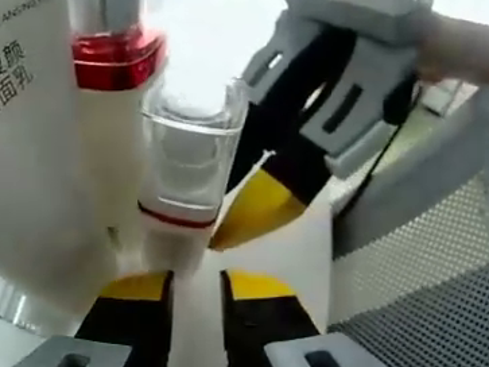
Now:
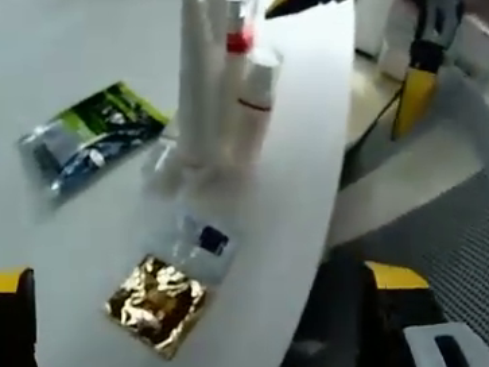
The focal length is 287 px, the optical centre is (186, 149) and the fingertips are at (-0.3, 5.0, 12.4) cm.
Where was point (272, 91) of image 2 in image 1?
[213, 185]
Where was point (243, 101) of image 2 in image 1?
[151, 211]
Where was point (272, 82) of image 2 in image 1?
[212, 167]
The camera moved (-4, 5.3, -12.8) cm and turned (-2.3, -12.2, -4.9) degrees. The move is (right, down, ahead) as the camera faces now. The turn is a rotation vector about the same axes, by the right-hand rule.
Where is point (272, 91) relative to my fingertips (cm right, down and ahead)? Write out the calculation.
In image 1: (213, 185)
Lens distortion: small
Corrected for the turn = (213, 185) rotated by (2.3, 12.2, 4.9) degrees = (274, 180)
Disparity in y = 180 - 91 = 89 px
Pixels from centre = 180 - 149 = 31 px
Depth = (focal length × move down - pixels from centre × move ahead) / disparity = (287 × 5.3 - 31 × (-12.8)) / 89 = (1521.1 - (-396.8)) / 89 = 1917.9 / 89 = 21.5 cm
Right of the camera ≈ 6.8 cm
Down from the camera ≈ -4.6 cm
From the fingertips = (right, down, depth) - fingertips = (6.8, -4.6, 21.5) - (-0.3, 5.0, 12.4) = (7.1, -9.6, 9.1) cm
Would closing now pinch that exact spot? no
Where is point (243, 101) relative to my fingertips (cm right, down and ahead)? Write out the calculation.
In image 1: (151, 211)
Lens distortion: small
Corrected for the turn = (151, 211) rotated by (2.3, 12.2, 4.9) degrees = (208, 198)
Disparity in y = 198 - 101 = 97 px
Pixels from centre = 198 - 149 = 49 px
Depth = (focal length × move down - pixels from centre × move ahead) / disparity = (287 × 5.3 - 49 × (-12.8)) / 97 = (1521.1 - (-627.2)) / 97 = 2148.3 / 97 = 22.1 cm
Right of the camera = (x - centre x) × depth / focal length = (243 - 186) × 22.1 / 287 = 4.4 cm
Down from the camera = (y - centre y) × depth / focal length = (101 - 149) × 22.1 / 287 = -3.7 cm
From the fingertips = (right, down, depth) - fingertips = (4.4, -3.7, 22.1) - (-0.3, 5.0, 12.4) = (4.7, -8.7, 9.7) cm
Would closing now pinch that exact spot? no
